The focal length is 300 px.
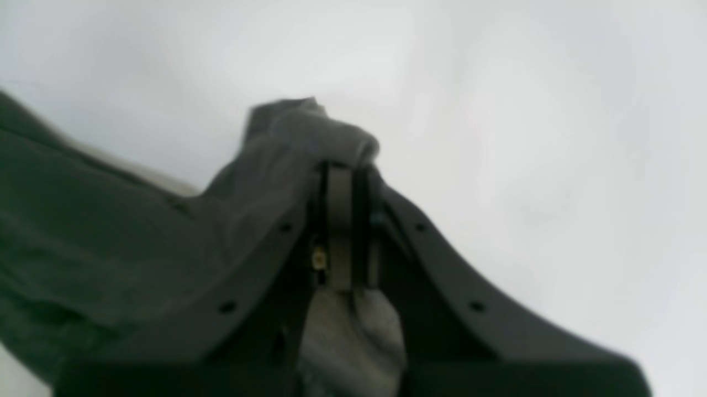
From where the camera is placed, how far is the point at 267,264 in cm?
7.1

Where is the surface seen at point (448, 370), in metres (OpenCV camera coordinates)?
(0.012, 0.023, 0.040)

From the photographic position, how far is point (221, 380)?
38mm

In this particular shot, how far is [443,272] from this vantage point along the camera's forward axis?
0.068 metres

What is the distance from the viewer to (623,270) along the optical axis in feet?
0.680

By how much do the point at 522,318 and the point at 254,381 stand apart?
0.047 metres

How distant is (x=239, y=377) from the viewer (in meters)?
0.039

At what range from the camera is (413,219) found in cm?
8.7

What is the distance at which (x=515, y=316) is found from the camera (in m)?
0.056

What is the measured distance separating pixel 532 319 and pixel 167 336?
0.212ft

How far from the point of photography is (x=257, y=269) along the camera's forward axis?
0.226 feet

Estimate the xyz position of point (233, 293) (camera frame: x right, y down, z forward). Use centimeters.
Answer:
(-2.5, 1.9, 6.2)

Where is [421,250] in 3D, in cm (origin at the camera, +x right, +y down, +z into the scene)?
(1.7, 1.3, 7.5)

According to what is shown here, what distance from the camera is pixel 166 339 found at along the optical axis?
51mm
